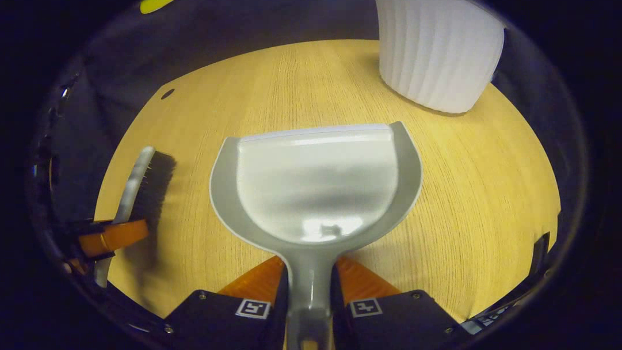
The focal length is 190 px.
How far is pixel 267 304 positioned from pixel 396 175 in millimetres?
161

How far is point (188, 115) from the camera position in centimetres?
29.2

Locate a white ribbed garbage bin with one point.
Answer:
(435, 45)

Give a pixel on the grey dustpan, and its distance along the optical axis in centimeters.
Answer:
[315, 183], 17.4 centimeters

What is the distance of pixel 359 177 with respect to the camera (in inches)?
6.76

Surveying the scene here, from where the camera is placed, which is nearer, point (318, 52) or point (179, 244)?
point (179, 244)

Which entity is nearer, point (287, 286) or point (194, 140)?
point (287, 286)

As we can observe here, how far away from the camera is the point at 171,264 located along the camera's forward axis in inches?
6.16

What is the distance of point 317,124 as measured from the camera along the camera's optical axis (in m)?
0.23

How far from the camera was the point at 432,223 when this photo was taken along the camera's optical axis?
0.15 meters

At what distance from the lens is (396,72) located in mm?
208

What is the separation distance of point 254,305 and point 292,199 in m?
0.12

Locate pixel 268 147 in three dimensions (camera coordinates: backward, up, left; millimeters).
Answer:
(-193, 33, 46)

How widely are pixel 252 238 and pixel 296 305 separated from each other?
0.232ft

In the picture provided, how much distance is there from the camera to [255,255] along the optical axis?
0.518ft

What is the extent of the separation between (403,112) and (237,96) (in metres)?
0.28

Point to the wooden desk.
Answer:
(487, 195)

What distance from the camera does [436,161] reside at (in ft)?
0.60

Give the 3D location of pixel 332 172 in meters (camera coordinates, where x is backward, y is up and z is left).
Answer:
(-0.177, 0.003, -0.021)
